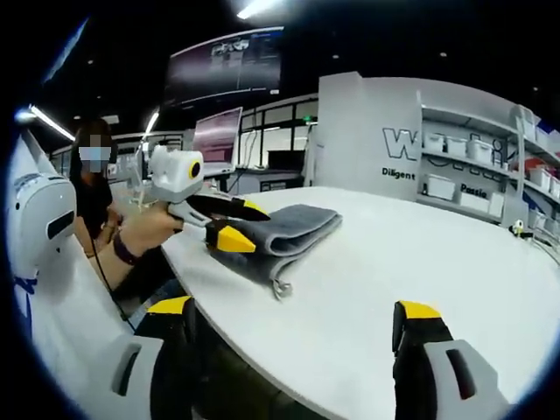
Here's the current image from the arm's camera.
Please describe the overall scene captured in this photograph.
A folded grey cloth lies on a large white table, with a yellow-tipped gripper reaching over it and two further yellow-tipped jaws visible at the bottom of the view. A person wearing a face mask sits on the left with an arm extended towards the gripper by the cloth. Screens, a white wall with lettering, and shelves of white containers appear in the background.
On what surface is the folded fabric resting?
A white tabletop.
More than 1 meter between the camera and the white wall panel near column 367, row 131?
Yes.
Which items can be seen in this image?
A grey cloth, yellow-tipped grippers, a white table, a person in a mask, screens, and shelves holding white containers are visible.
